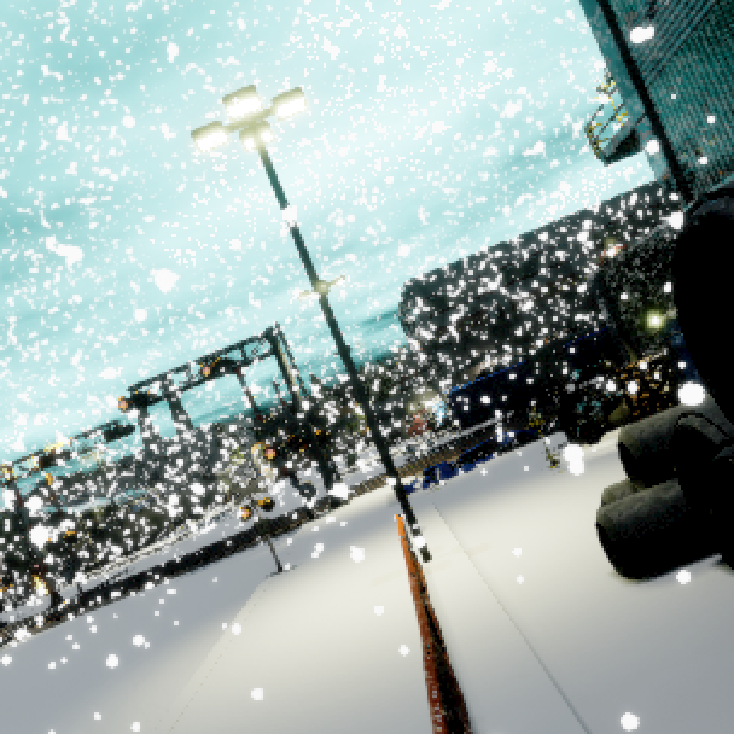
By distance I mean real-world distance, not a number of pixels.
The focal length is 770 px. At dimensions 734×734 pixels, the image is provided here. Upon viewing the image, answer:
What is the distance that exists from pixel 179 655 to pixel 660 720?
13.3 meters

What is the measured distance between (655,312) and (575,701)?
18242 mm

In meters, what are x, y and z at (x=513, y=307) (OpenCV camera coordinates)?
(14.50, -5.69, 77.99)

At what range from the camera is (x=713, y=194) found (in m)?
5.15

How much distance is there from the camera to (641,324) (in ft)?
82.0

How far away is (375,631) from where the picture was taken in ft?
38.7

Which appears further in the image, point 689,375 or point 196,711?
point 689,375

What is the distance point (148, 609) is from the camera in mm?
27793

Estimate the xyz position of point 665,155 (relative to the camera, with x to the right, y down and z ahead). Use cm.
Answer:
(708, -498, 1882)

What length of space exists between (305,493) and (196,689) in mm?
21466

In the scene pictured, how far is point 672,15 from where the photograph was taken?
54.7 feet

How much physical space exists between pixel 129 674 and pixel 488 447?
19760 mm

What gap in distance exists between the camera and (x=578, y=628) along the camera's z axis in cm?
906

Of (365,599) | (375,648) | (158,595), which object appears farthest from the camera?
(158,595)

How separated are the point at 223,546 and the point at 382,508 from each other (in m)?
13.9

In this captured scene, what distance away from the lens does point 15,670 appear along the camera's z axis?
1014 inches

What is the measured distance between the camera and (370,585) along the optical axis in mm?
15332

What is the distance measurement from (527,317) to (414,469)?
139ft

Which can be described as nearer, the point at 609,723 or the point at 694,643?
the point at 609,723

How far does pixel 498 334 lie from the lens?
77.8m

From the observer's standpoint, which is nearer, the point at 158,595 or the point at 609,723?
the point at 609,723

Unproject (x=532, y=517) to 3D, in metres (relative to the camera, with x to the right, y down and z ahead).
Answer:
(3.51, 3.27, 16.50)

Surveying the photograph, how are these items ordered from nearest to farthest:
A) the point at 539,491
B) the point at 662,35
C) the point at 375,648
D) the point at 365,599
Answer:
1. the point at 375,648
2. the point at 365,599
3. the point at 662,35
4. the point at 539,491
